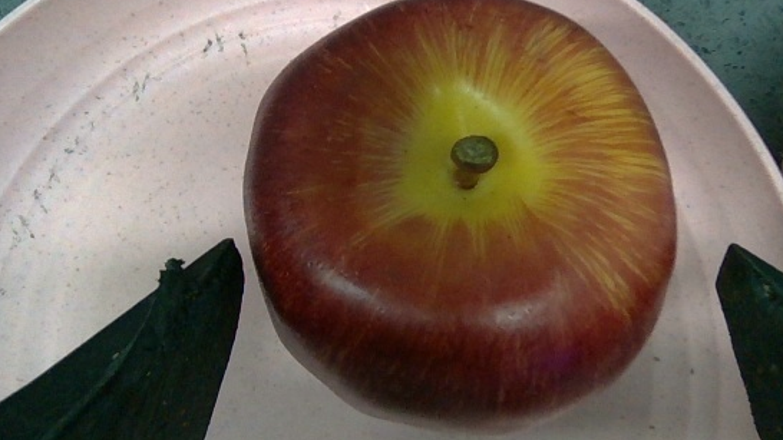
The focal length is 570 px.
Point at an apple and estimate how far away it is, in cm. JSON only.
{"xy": [458, 189], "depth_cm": 8.4}
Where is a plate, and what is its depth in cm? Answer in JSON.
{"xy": [114, 92], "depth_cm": 15.4}
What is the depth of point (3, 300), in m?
0.14
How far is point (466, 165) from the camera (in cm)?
8.3
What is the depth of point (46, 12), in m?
0.14
